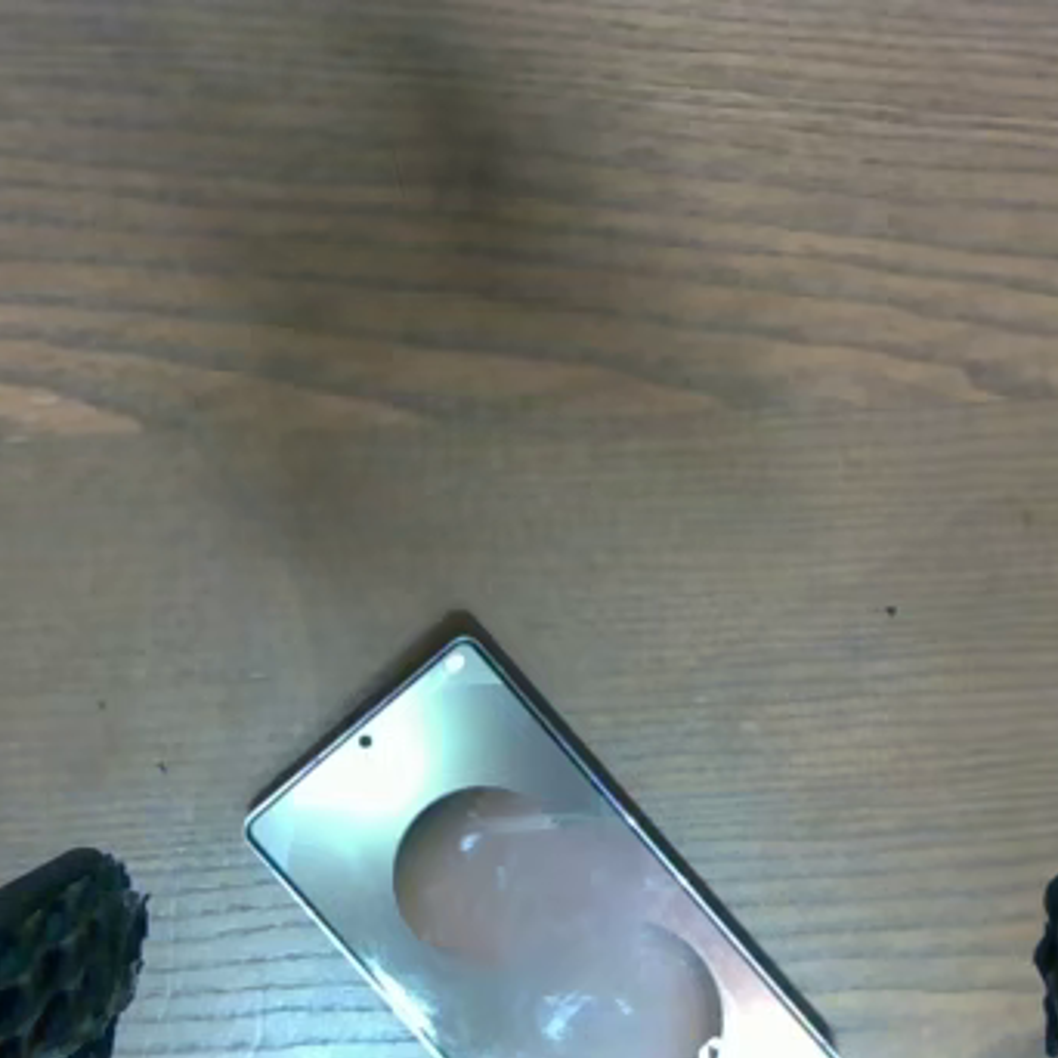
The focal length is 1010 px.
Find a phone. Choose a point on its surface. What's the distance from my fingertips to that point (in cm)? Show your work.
Where the fingertips would meet: at (589, 913), depth ≈ 9.5 cm
Phone: at (505, 898), depth ≈ 26.0 cm
Ahead = object depth - fingertip depth = 26.0 - 9.5 = 16.5 cm
Right of the fingertips ≈ -2.3 cm
Down from the fingertips ≈ 5.5 cm
Straight-line distance = √(ahead² + right² + down²) = √(16.5² + (-2.3)² + 5.5²) = 17.5 cm
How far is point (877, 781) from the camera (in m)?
0.289
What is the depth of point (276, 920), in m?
0.258
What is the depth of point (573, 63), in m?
0.295
